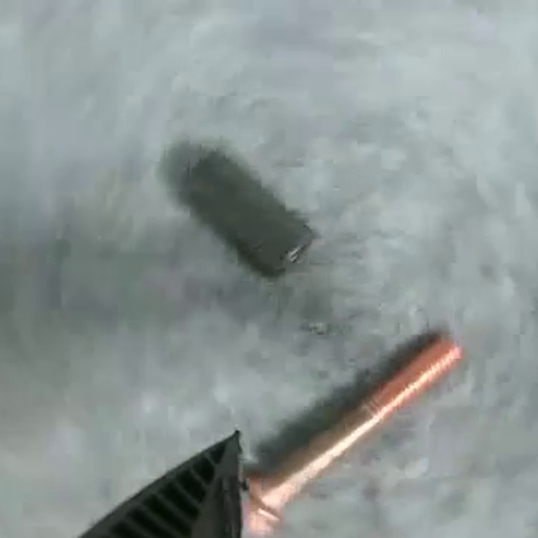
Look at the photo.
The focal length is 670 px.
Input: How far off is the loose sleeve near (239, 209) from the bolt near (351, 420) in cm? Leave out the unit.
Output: 6.2
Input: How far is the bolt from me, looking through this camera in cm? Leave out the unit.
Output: 17.9
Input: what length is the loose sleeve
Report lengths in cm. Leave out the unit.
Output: 4.7
